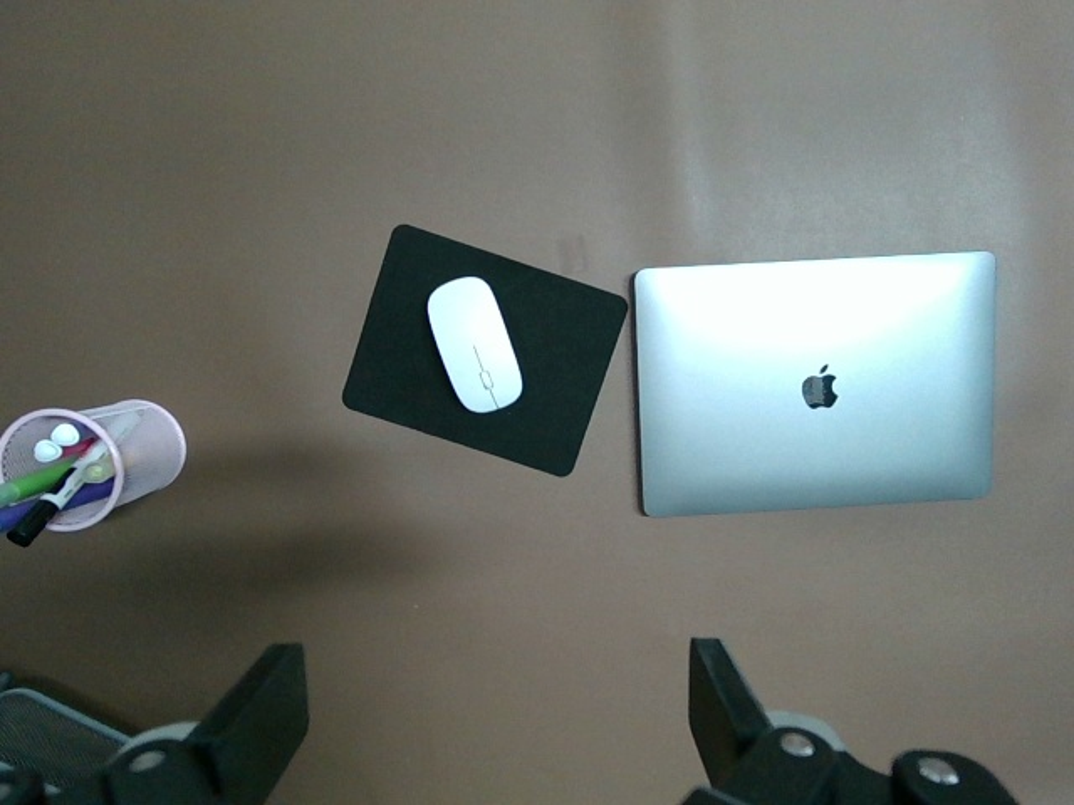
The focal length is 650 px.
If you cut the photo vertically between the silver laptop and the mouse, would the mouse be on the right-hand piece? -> no
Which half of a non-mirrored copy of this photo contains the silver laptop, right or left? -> right
